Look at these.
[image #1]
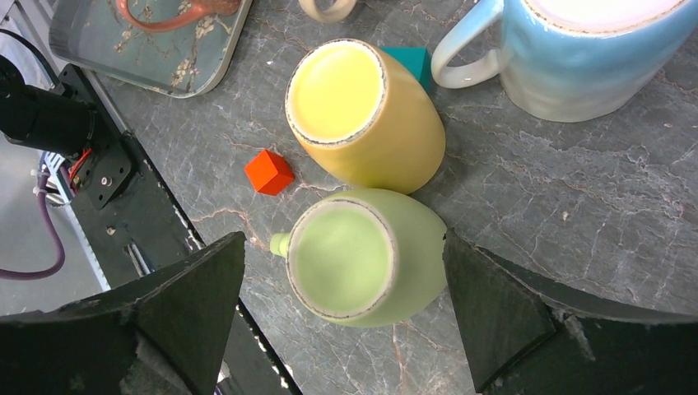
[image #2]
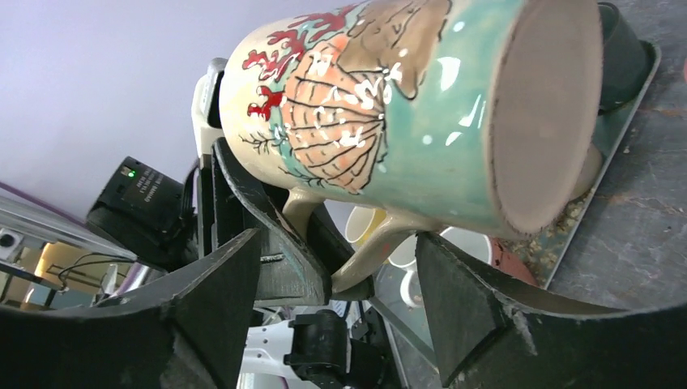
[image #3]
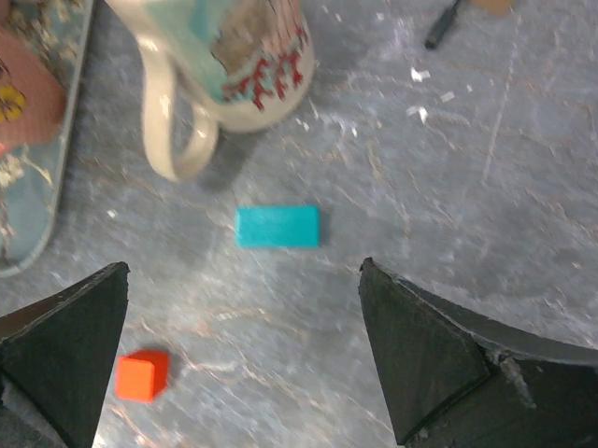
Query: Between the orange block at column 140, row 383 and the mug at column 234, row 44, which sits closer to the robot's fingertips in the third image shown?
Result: the mug
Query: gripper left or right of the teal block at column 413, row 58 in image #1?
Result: left
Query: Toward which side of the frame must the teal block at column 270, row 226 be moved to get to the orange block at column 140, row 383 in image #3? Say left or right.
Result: left
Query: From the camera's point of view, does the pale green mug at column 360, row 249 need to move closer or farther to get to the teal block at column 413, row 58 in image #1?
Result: farther
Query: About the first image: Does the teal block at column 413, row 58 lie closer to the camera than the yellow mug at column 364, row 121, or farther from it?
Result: farther
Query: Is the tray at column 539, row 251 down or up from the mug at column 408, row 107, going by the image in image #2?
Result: down
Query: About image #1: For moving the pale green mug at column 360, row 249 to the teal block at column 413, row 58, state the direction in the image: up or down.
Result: up
